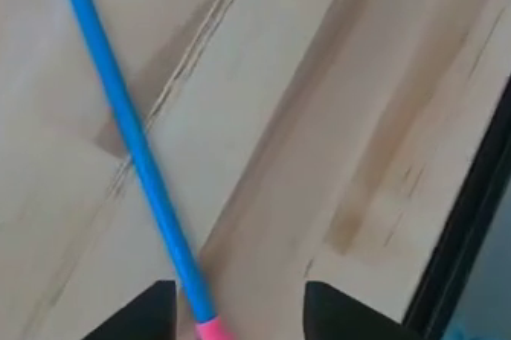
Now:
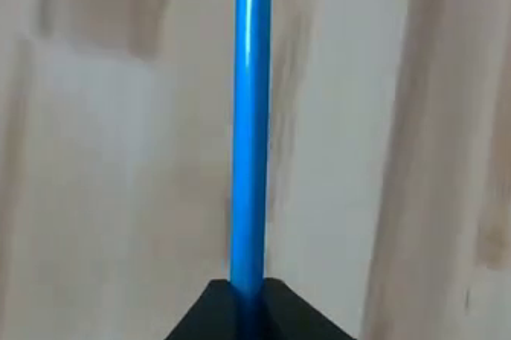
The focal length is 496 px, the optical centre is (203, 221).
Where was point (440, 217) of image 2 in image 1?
[305, 183]
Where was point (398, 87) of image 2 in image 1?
[301, 63]
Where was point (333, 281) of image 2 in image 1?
[191, 196]
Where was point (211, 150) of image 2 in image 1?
[123, 46]
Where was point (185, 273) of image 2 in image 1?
[62, 134]
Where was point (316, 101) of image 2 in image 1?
[226, 45]
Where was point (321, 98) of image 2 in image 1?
[231, 44]
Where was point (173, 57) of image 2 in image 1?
out of view
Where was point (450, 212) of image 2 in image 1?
[316, 183]
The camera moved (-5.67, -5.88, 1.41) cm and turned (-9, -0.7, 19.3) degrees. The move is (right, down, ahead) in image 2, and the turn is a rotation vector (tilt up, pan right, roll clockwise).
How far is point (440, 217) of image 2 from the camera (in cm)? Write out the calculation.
In image 1: (305, 183)
Lens distortion: small
Corrected for the turn = (305, 183) rotated by (9, 0.7, -19.3) degrees = (282, 70)
Disparity in x = 282 − 440 = -158 px
Pixels from centre = 282 − 203 = 79 px
Depth = (focal length × move right − pixels from centre × move ahead) / disparity = (496 × (-5.67) − 79 × 1.41) / (-158) = (-2812.32 − 111.39) / (-158) = -2923.71 / (-158) = 18.5 cm
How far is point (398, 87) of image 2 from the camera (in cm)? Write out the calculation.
In image 1: (301, 63)
Lens distortion: small
Corrected for the turn = (301, 63) rotated by (9, 0.7, -19.3) degrees = (239, -54)
Disparity in x = 239 − 398 = -159 px
Pixels from centre = 239 − 203 = 36 px
Depth = (focal length × move right − pixels from centre × move ahead) / disparity = (496 × (-5.67) − 36 × 1.41) / (-159) = (-2812.32 − 50.76) / (-159) = -2863.08 / (-159) = 18.0 cm
